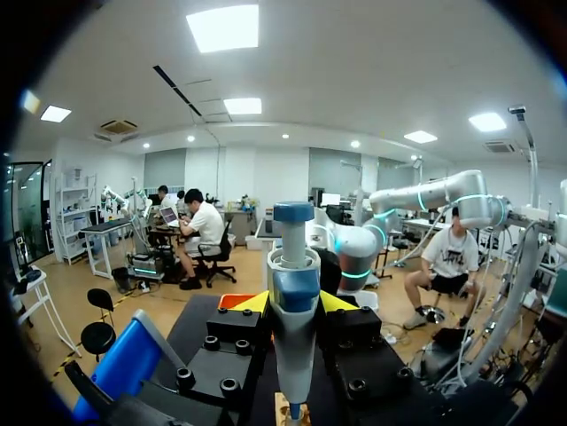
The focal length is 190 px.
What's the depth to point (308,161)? Around 533.5 cm.
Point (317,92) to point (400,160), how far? Around 486.5 cm.
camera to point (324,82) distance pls Around 191.7 cm.
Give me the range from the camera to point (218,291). Around 206.7 cm.
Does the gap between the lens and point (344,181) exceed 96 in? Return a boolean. True
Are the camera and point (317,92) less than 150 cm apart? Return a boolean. False
